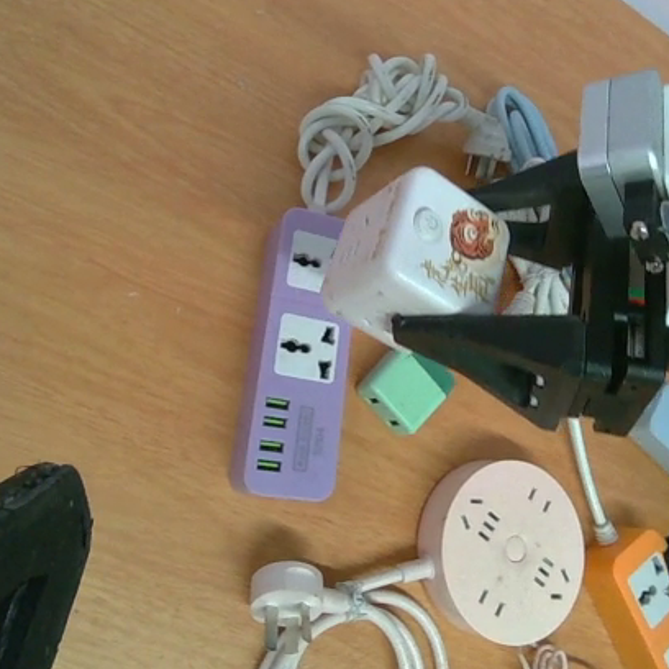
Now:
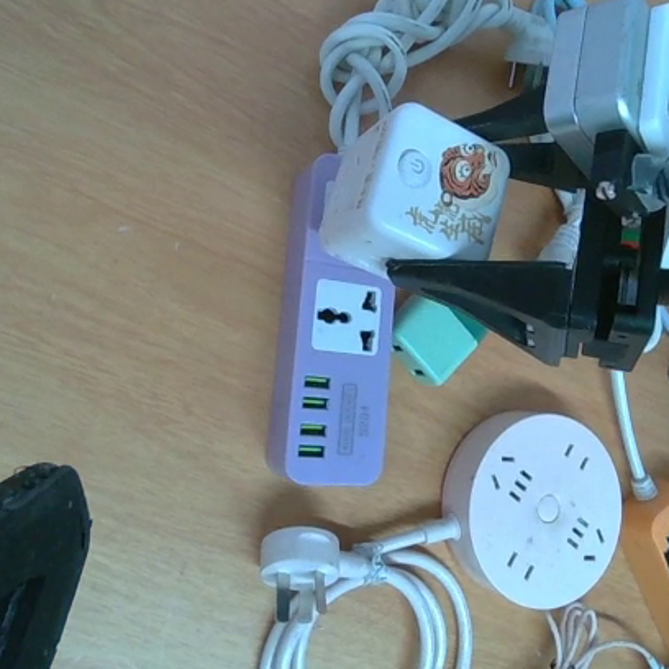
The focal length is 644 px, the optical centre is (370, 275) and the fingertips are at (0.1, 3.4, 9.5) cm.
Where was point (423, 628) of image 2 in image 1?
[402, 666]
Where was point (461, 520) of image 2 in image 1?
[435, 559]
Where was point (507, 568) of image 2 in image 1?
[479, 604]
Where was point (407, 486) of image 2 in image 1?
[385, 530]
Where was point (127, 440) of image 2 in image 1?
[129, 482]
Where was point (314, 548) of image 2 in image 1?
[299, 581]
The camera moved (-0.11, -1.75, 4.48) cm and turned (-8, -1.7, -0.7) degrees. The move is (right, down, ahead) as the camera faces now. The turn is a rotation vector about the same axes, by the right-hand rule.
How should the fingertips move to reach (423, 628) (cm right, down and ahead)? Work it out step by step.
In image 1: (402, 666)
Lens distortion: small
Corrected for the turn = (402, 666) rotated by (8, 1.7, 0.7) degrees = (414, 553)
Shift in y = 553 - 628 = -75 px
Pixels from centre = 553 - 275 = 278 px
Depth = (focal length * move down - pixels from centre * move ahead) / shift = (644 * (-1.75) - 278 * 4.48) / (-75) = (-1127 - 1245.44) / (-75) = -2372.44 / (-75) = 31.6 cm
Right of the camera: about 2.7 cm
Down from the camera: about 17.5 cm
From the fingertips = (right, down, depth) - fingertips = (2.7, 17.5, 31.6) - (0.1, 3.4, 9.5) = (2.6, 14.1, 22.1) cm
Between the fingers? no
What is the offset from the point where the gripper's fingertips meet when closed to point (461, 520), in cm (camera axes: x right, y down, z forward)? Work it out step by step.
In image 1: (435, 559)
Lens distortion: small
Corrected for the turn = (435, 559) rotated by (8, 1.7, 0.7) degrees = (448, 459)
Shift in y = 459 - 520 = -61 px
Pixels from centre = 459 - 275 = 184 px
Depth = (focal length * move down - pixels from centre * move ahead) / shift = (644 * (-1.75) - 184 * 4.48) / (-61) = (-1127 - 824.32) / (-61) = -1951.32 / (-61) = 32.0 cm
Right of the camera = (x - centre x) * depth / focal length = (461 - 370) * 32.0 / 644 = 4.5 cm
Down from the camera = (y - centre y) * depth / focal length = (520 - 275) * 32.0 / 644 = 12.2 cm
From the fingertips = (right, down, depth) - fingertips = (4.5, 12.2, 32.0) - (0.1, 3.4, 9.5) = (4.4, 8.8, 22.5) cm
Between the fingers? no
